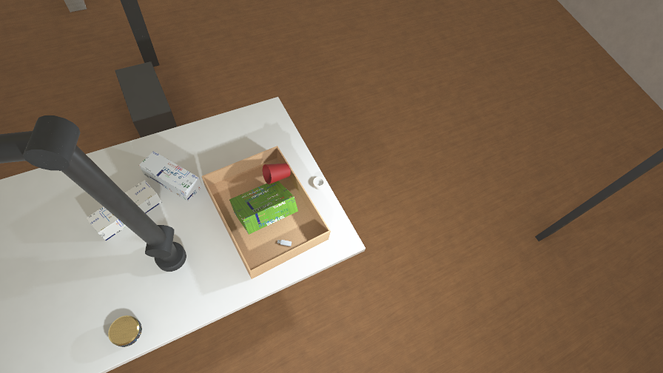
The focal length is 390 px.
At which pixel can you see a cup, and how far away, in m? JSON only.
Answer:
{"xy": [275, 172], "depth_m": 1.379}

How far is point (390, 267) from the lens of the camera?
213.0 centimetres

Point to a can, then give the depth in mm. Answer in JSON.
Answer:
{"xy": [125, 331], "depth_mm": 1146}

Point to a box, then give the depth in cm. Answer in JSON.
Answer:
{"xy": [170, 175], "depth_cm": 137.9}

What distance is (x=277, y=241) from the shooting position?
137.2 cm

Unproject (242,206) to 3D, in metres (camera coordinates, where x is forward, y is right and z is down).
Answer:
(1.318, -0.301, 0.069)

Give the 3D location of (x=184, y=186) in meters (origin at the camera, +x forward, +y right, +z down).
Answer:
(1.365, -0.514, -0.001)

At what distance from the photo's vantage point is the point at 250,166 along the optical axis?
149.4 centimetres

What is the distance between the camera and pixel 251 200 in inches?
52.90

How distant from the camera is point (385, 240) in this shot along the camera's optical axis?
2207mm

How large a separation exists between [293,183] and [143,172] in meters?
0.54

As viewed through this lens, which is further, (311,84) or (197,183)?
(311,84)

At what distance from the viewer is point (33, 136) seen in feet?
2.32

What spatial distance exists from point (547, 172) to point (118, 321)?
2560mm

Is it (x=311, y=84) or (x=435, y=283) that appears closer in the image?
(x=435, y=283)

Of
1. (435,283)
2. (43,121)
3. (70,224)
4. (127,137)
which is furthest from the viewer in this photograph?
(127,137)

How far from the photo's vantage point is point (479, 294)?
211.2cm

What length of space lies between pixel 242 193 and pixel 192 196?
0.579 ft

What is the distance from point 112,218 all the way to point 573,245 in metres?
2.42

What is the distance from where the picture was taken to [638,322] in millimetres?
2134
